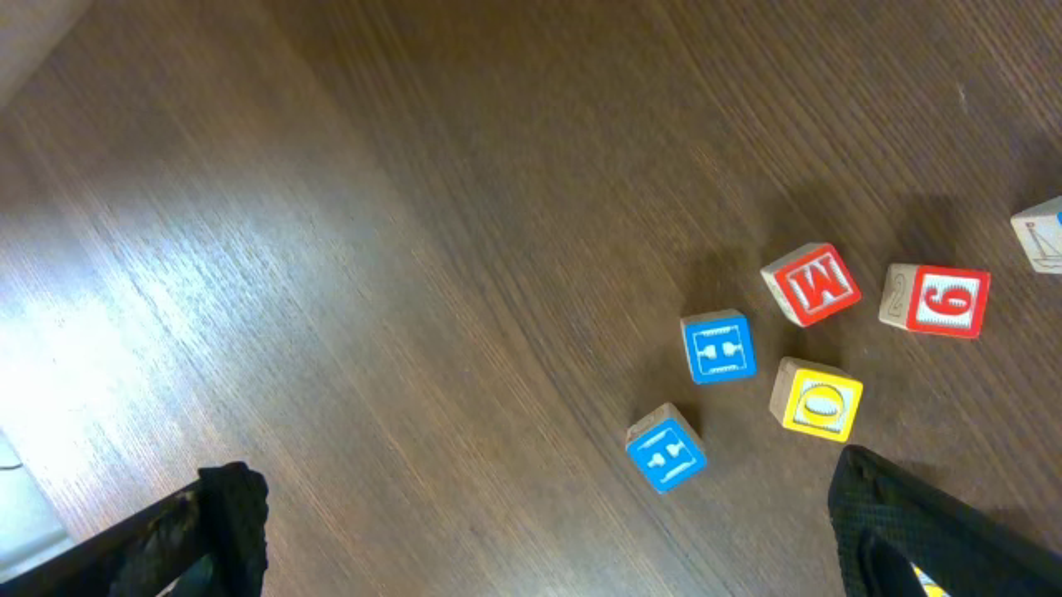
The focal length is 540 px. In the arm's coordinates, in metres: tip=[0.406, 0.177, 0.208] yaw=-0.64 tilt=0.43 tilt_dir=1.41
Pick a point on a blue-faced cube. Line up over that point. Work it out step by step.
Blue-faced cube: pixel (720, 354)
Going straight down, the gripper lands at: (609, 332)
Offset right in the image ≈ 0.056 m
Offset up in the image ≈ -0.005 m
Image right, in the arm's axes = (cos(yaw), sin(yaw)) = (cos(-0.64), sin(-0.64)) = (0.802, -0.597)
Image up, in the arm's axes = (-sin(yaw), cos(yaw)) = (0.597, 0.802)
Move = offset right × image right + offset up × image up = 0.056 × (0.802, -0.597) + (-0.005) × (0.597, 0.802) = (0.042, -0.037) m
Target = tip + move = (0.406, 0.177) + (0.042, -0.037) = (0.448, 0.140) m
Length of the move = √(0.042² + (-0.037)²) = 0.056 m
Lined up before moving (within 0.02 m)? 0.056 ≥ 0.02, so no
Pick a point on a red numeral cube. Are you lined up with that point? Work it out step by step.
Red numeral cube: pixel (808, 281)
Going straight down, the gripper lands at: (609, 332)
Offset right in the image ≈ 0.095 m
Offset up in the image ≈ 0.032 m
Image right, in the arm's axes = (cos(yaw), sin(yaw)) = (cos(-0.64), sin(-0.64)) = (0.802, -0.597)
Image up, in the arm's axes = (-sin(yaw), cos(yaw)) = (0.597, 0.802)
Move = offset right × image right + offset up × image up = 0.095 × (0.802, -0.597) + 0.032 × (0.597, 0.802) = (0.095, -0.031) m
Target = tip + move = (0.406, 0.177) + (0.095, -0.031) = (0.501, 0.146) m
Length of the move = √(0.095² + (-0.031)²) = 0.100 m
Lined up (within 0.02 m)? 0.100 ≥ 0.02, so no
